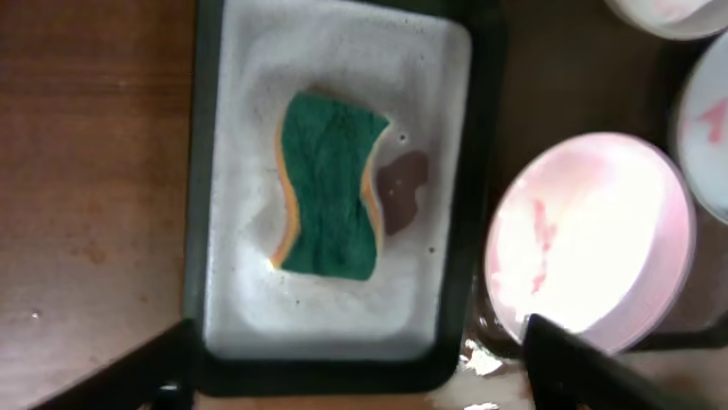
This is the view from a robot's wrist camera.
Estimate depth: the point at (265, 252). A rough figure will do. 26 cm.
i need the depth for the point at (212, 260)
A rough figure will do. 25 cm.
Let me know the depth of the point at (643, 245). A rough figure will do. 32 cm.
